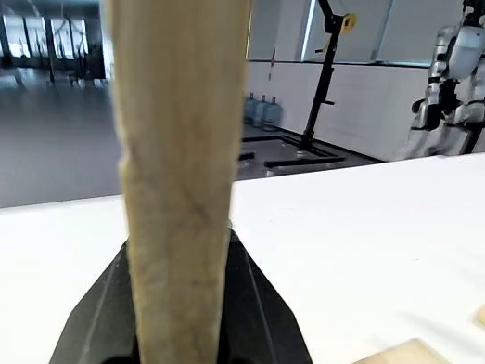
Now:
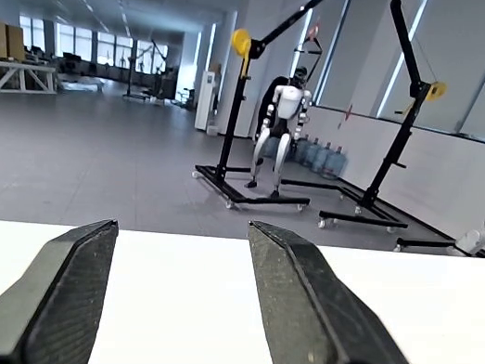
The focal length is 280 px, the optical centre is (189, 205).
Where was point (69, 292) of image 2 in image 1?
on the gripper
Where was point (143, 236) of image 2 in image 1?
[38, 204]
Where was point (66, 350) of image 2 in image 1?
on the gripper
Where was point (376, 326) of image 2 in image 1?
on the gripper
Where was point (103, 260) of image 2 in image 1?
on the gripper
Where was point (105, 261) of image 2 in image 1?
on the gripper
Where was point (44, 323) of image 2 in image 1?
on the gripper
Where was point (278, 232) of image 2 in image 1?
on the gripper
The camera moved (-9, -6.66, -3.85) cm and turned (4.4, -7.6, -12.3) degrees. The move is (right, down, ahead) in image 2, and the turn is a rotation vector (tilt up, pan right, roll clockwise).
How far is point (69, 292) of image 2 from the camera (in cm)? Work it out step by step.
In image 1: it moves with the camera, so can't triangulate
Depth by eye ≈ 6.5 cm
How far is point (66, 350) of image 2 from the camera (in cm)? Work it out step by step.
In image 1: it moves with the camera, so can't triangulate
Depth by eye ≈ 6.3 cm
